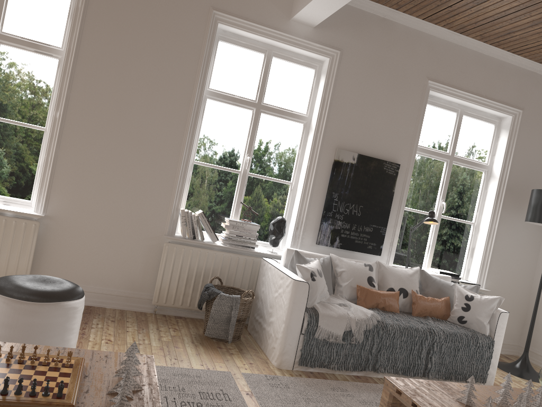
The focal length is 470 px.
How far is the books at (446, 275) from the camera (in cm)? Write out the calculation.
Edges: (427, 271), (460, 279)
True size ≈ 35.9 cm
Size in the image = √((460 − 427)² + (279 − 271)²) = 34 px
Depth = focal length × true size / size in the image = 470 × 35.9 / 34 = 496.3 cm
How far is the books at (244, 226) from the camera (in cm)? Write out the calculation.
Edges: (224, 224), (259, 227)
True size ≈ 31.6 cm
Size in the image = √((259 − 224)² + (227 − 224)²) = 35 px
Depth = focal length × true size / size in the image = 470 × 31.6 / 35 = 424.3 cm
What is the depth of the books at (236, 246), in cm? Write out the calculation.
Edges: (222, 243), (254, 248)
True size ≈ 29.4 cm
Size in the image = √((254 − 222)² + (248 − 243)²) = 32 px
Depth = focal length × true size / size in the image = 470 × 29.4 / 32 = 431.8 cm
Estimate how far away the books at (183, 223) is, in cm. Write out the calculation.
Edges: (182, 209), (184, 238)
True size ≈ 25.0 cm
Size in the image = √((184 − 182)² + (238 − 209)²) = 29 px
Depth = focal length × true size / size in the image = 470 × 25.0 / 29 = 405.2 cm
